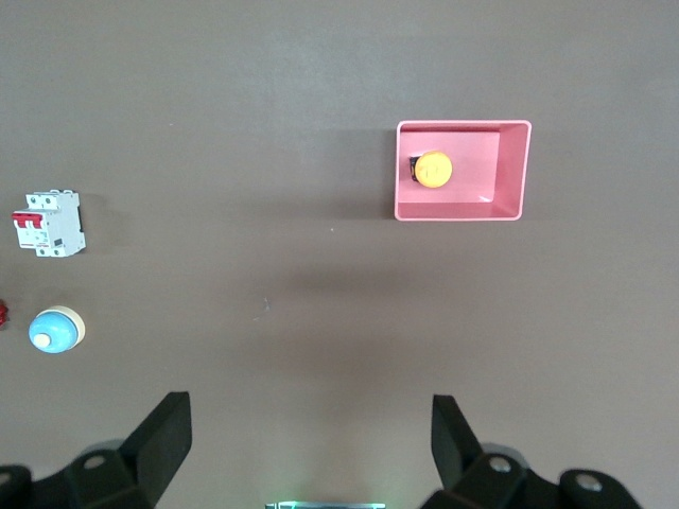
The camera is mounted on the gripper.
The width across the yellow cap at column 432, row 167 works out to four centimetres.
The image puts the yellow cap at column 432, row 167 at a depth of forty-three centimetres.
